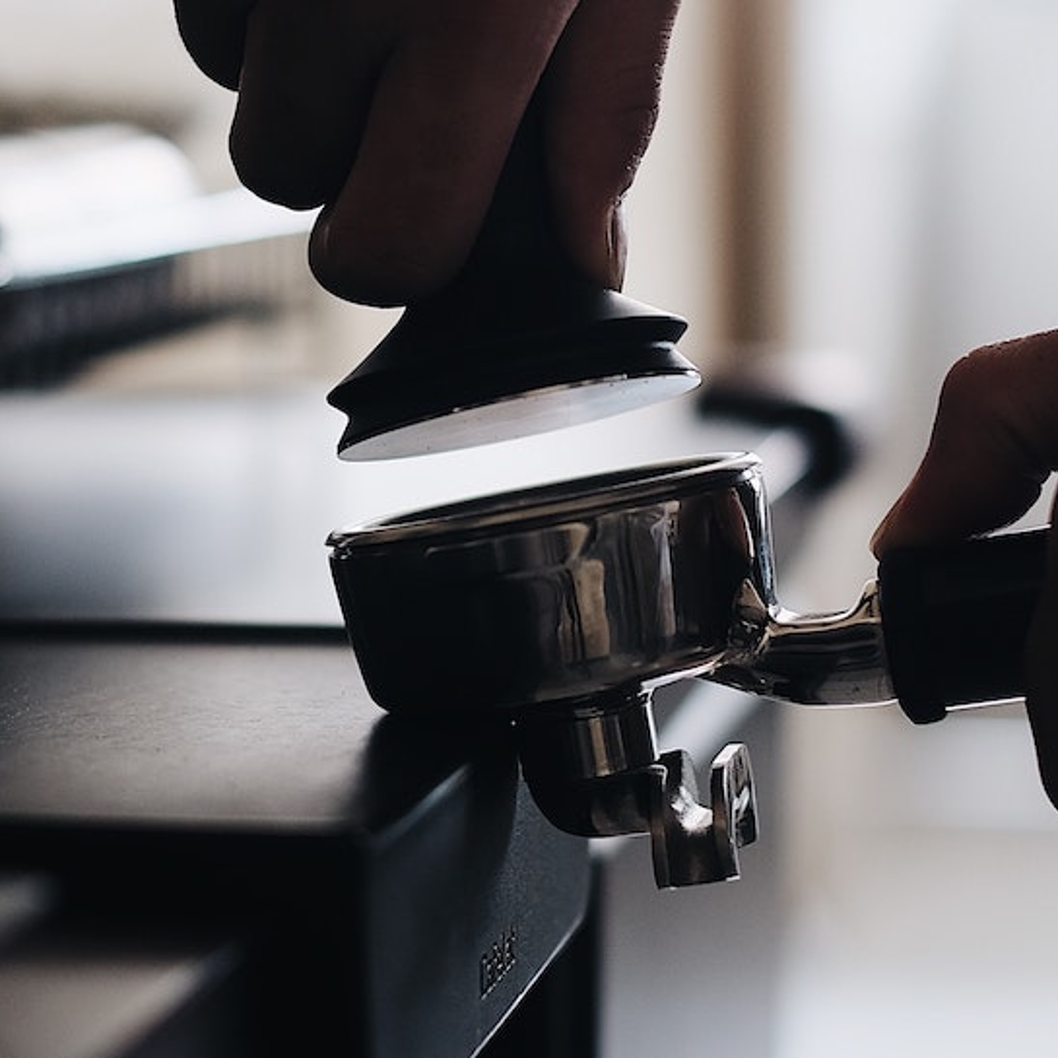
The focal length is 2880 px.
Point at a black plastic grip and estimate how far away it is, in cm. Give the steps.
Location: (959, 620)
Opposite edges: (905, 715), (1012, 532)
Size in the image = sqrt((1012 - 905)^2 + (715 - 532)^2) = 212 px
Physical size: about 3.4 cm
Depth = focal length * physical size / size in the image = 2880 * 3.4 / 212 = 46.2 cm
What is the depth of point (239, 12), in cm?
48.4
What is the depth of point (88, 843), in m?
0.409
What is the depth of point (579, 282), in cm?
47.6
